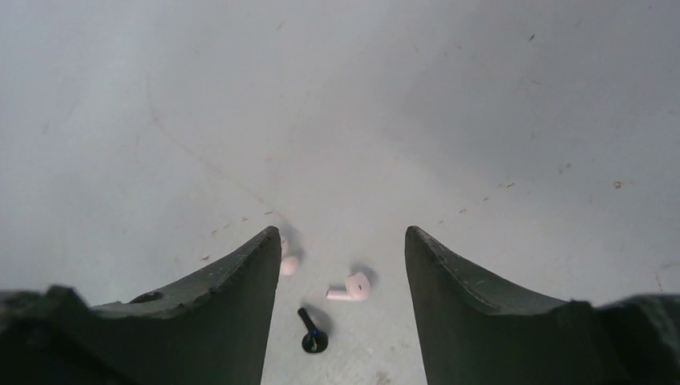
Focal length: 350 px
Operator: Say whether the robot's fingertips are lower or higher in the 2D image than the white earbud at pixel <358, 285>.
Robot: higher
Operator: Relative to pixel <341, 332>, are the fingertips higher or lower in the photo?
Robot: higher
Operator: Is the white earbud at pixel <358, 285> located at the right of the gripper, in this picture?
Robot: yes
